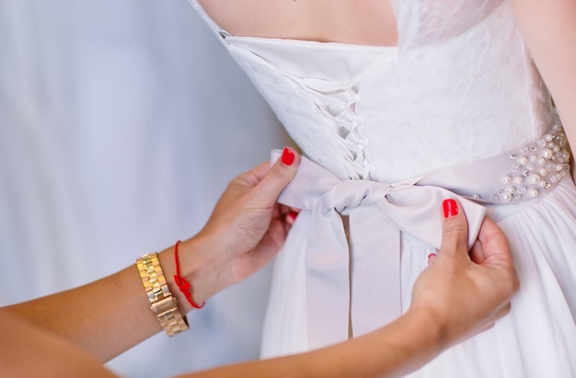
is the gold wristwatch near (160,295) closer than 200 cm to the camera
(A) No (B) Yes
(B)
distance camera the red string bracelet near (184,281)
(A) 46 cm (B) 102 cm (C) 223 cm
(B)
How far apart are the red string bracelet near (184,281) and the gold wristwatch near (160,295) in real space, point to point?
(A) 5 cm (B) 9 cm (C) 2 cm
(C)
the spot at (557,50) further from lens than the spot at (202,136)
(A) Yes (B) No
(B)
The spot at (203,260) is how far from the camera?
(A) 103 cm (B) 51 cm (C) 25 cm
(A)
Estimate how far from the lens the spot at (468,241) is.
(A) 184 cm (B) 40 cm (C) 86 cm (D) 394 cm
(C)
If I drew a straight line from the spot at (203,260) to the spot at (468,241), how long would it be?
(A) 26 cm (B) 45 cm
(A)
How far would I have to move to get from the spot at (202,136) to the spot at (557,50) in a straight line?
(A) 49 cm (B) 32 cm (C) 21 cm (D) 13 cm
(A)
